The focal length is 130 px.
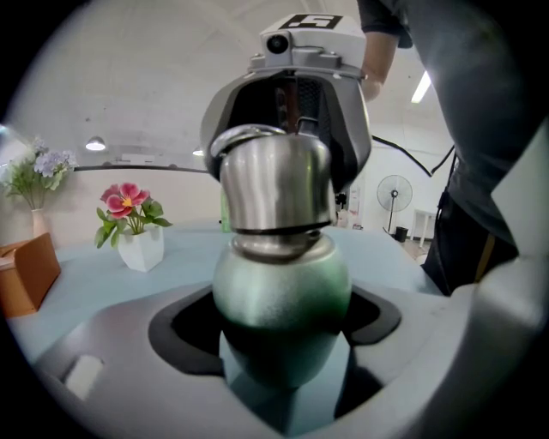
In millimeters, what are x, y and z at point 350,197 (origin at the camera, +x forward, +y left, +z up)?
(2935, -1850, 507)

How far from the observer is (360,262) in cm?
22.8

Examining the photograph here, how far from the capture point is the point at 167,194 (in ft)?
1.542

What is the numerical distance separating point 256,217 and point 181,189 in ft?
2.131

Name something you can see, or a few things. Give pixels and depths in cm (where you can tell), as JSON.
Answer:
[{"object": "lid", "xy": [274, 184]}, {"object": "small white pot", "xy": [142, 250]}, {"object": "travel cup", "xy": [282, 301], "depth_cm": 5.9}, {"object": "pale blue table", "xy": [181, 253], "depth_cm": 24.6}]

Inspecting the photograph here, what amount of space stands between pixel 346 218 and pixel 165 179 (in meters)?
3.418

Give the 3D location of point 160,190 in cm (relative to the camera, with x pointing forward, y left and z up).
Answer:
(44.0, 49.8, 11.7)

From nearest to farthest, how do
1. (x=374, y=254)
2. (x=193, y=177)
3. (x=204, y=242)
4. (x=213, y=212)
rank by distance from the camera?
(x=374, y=254) → (x=204, y=242) → (x=193, y=177) → (x=213, y=212)

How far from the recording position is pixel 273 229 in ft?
0.217

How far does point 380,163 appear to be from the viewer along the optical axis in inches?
87.04

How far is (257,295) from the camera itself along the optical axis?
6.1 cm

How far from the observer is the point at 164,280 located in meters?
0.151

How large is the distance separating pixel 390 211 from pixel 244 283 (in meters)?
3.151

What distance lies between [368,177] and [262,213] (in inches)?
129.77

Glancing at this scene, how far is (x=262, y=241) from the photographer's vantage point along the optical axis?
70 millimetres

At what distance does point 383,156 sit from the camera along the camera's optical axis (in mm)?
2148

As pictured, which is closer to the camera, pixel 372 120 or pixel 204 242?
pixel 204 242

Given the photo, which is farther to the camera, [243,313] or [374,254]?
[374,254]
